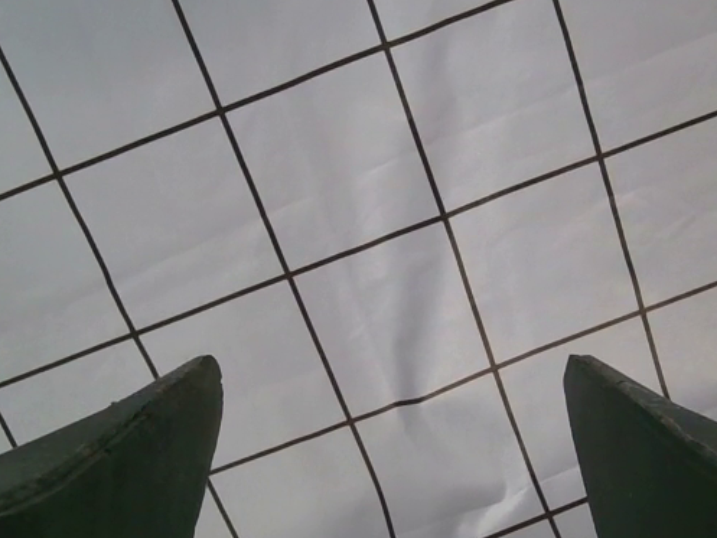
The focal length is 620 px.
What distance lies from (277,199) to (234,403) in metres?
0.107

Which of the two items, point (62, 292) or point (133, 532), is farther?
point (62, 292)

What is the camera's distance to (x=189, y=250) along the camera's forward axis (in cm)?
30.7

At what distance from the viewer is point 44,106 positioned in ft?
0.972

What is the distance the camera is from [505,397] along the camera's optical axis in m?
0.319

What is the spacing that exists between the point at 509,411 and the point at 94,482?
26.4 centimetres

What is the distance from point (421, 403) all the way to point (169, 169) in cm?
17.0

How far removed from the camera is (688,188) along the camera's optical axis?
0.299m

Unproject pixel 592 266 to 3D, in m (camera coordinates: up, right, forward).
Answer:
(0.001, 0.118, 0.306)

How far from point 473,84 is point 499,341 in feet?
0.417

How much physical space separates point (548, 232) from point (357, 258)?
9.6cm

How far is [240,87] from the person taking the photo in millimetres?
294

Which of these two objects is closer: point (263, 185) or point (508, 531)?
point (263, 185)

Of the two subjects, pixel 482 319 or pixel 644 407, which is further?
pixel 482 319

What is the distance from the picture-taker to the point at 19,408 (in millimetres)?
322

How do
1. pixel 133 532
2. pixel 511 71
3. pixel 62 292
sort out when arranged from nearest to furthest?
pixel 133 532, pixel 511 71, pixel 62 292

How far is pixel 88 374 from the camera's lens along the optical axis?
1.045 feet

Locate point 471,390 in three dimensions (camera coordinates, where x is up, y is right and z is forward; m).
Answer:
(-0.063, 0.059, 0.318)

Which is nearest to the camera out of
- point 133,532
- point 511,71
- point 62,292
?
point 133,532

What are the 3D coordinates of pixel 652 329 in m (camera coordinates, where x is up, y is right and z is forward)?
(-0.032, 0.154, 0.311)

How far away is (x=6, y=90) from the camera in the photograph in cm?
29.5

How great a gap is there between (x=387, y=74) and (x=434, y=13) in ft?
0.113

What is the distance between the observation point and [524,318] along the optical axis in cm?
31.1
